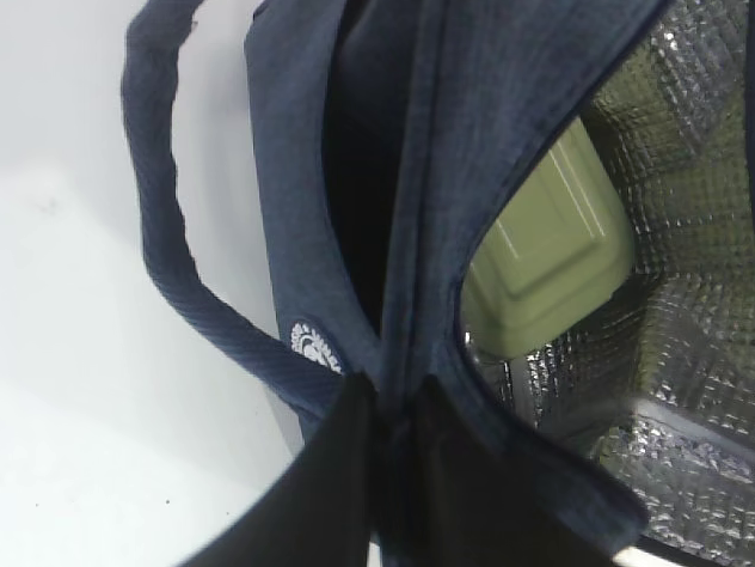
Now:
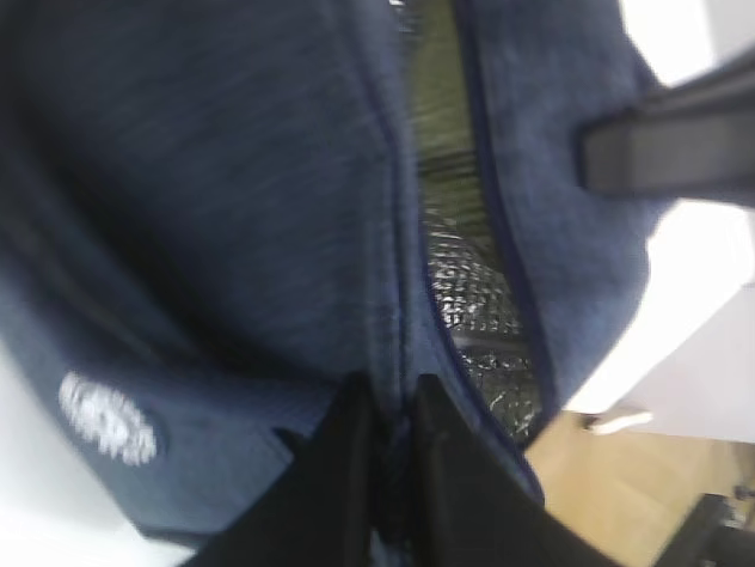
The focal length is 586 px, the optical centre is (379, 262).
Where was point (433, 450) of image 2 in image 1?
on the gripper
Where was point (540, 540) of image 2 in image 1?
on the gripper
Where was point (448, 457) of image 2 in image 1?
on the gripper
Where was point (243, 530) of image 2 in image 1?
on the gripper
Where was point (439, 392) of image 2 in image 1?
on the gripper
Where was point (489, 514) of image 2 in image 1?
on the gripper
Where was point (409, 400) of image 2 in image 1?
on the gripper
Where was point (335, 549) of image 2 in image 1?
on the gripper
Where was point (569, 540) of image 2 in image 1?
on the gripper
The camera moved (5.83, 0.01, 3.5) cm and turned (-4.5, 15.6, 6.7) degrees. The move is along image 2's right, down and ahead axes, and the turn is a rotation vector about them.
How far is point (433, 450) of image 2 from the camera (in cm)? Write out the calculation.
Same point in image 1: it moves with the camera, so can't triangulate
Depth by eye ≈ 8.7 cm
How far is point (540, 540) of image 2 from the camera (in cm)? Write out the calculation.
Same point in image 1: it moves with the camera, so can't triangulate
Depth by eye ≈ 6.6 cm
